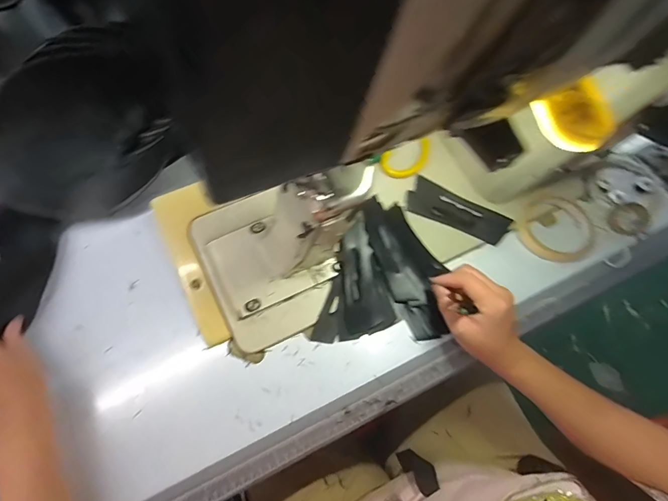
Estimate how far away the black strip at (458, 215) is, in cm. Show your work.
Edges: (408, 190), (504, 237)
Actual span ≈ 13.8 cm
Apparent span = √((504 - 408)² + (237 - 190)²) = 107 px
Focal length ≈ 390 px
Distance from the camera = focal length · actual span / apparent span = 390 · 13.8 / 107 = 50.3 cm
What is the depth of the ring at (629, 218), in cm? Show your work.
Edges: (606, 220), (651, 220)
Actual span ≈ 5.9 cm
Apparent span = 651 - 606 = 45 px
Distance from the camera = focal length · actual span / apparent span = 390 · 5.9 / 45 = 51.1 cm
